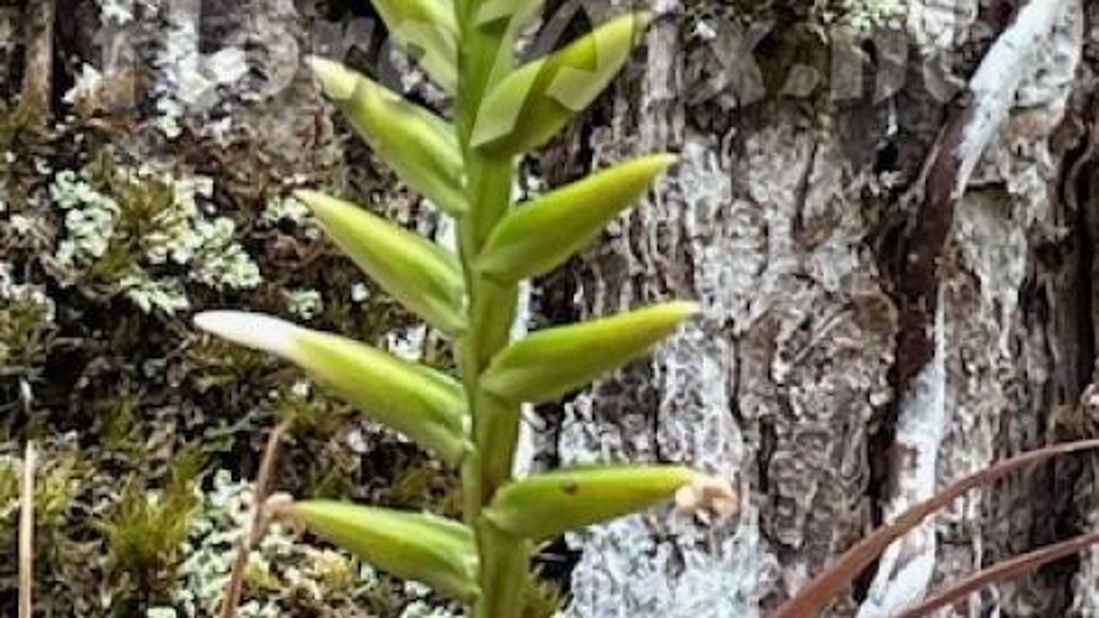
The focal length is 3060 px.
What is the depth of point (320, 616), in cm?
48.6
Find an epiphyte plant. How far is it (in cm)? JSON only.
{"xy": [491, 126], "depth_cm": 33.2}
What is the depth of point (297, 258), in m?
0.52
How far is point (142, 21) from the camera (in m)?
0.52
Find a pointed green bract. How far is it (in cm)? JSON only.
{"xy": [357, 376], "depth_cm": 34.2}
